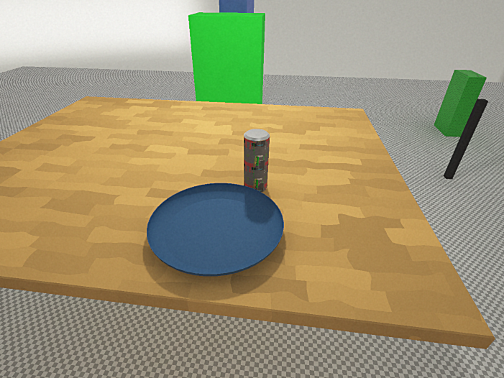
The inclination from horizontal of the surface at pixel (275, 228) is 30°.
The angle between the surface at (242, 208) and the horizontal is 0°.
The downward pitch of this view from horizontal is 35°.
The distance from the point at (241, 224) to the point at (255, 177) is 11.4 cm.
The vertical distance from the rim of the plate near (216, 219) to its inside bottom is 2.2 cm.
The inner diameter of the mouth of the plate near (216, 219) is 24.3 cm.
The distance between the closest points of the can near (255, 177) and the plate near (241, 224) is 1.2 cm.
